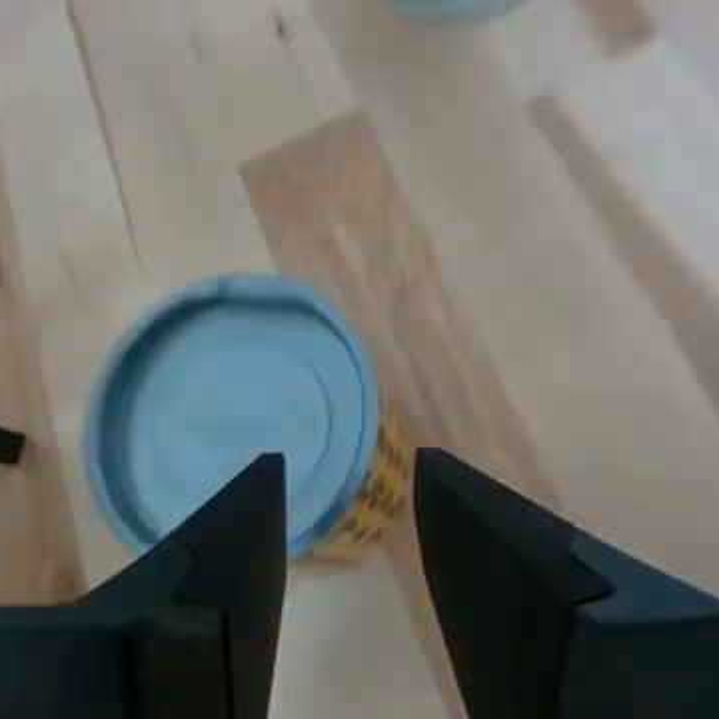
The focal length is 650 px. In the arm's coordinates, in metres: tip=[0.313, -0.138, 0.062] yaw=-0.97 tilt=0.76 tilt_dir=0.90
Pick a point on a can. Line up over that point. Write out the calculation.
Can: pixel (234, 380)
Where the gripper would land: (356, 487)
Error right in the picture ≈ -0.024 m
Error up in the picture ≈ 0.023 m
Picture right, in the arm's axes = (cos(yaw), sin(yaw)) = (cos(-0.97), sin(-0.97)) = (0.565, -0.825)
Picture up, in the arm's axes = (-sin(yaw), cos(yaw)) = (0.825, 0.565)
Move = error right * picture right + error up * picture up = -0.024 * (0.565, -0.825) + 0.023 * (0.825, 0.565) = (0.005, 0.033) m
New position = tip + move = (0.313, -0.138) + (0.005, 0.033) = (0.318, -0.105) m
Length of the move = sqrt(0.005^2 + 0.033^2) = 0.033 m
Already lined up (within 0.02 m)? 0.033 >= 0.02, so no
